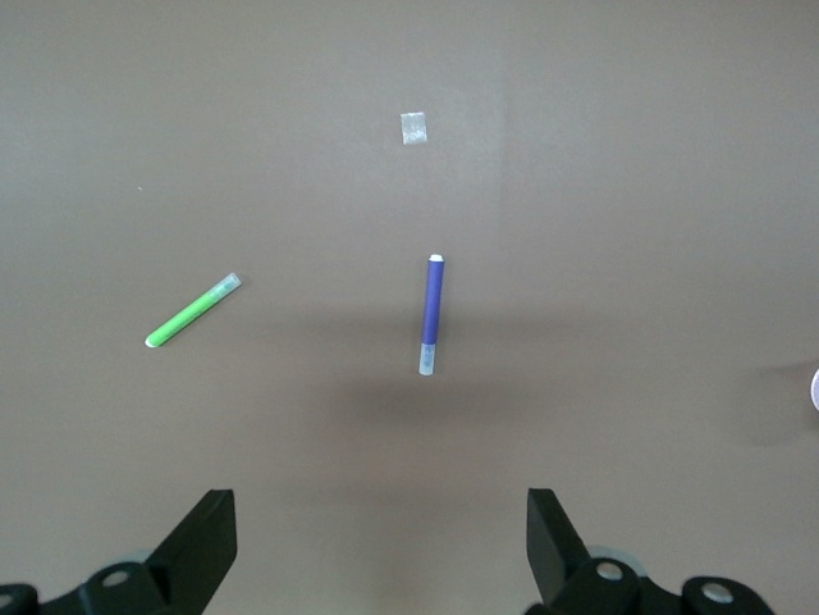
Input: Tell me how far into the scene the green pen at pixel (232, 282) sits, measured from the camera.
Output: Roughly 21.5 inches
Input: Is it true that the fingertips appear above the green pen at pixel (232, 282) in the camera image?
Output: No
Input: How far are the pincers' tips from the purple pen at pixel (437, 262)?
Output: Roughly 14.9 inches
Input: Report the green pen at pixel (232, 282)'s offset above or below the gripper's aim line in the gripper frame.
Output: 2.4 inches up
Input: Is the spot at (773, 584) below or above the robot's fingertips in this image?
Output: Below
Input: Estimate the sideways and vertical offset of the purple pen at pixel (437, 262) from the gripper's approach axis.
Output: 1.4 inches right, 3.3 inches up
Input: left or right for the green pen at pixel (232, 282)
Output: Left
